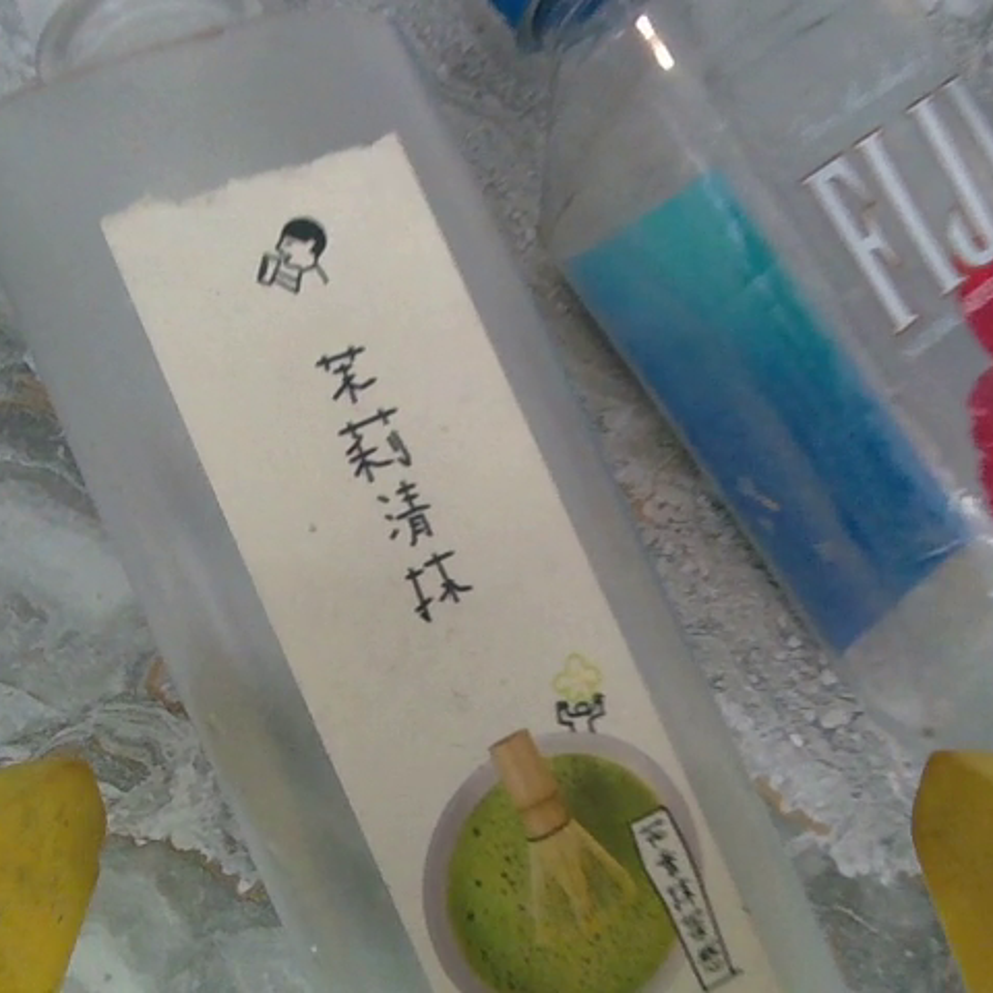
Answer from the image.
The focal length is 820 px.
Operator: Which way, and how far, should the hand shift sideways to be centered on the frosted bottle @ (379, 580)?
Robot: Left 1.3 centimeters.
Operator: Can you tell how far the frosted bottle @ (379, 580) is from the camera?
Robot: 8.3 centimeters.
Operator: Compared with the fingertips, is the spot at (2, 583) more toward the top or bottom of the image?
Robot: Top.
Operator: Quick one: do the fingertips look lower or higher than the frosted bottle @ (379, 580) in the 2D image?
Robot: Lower.
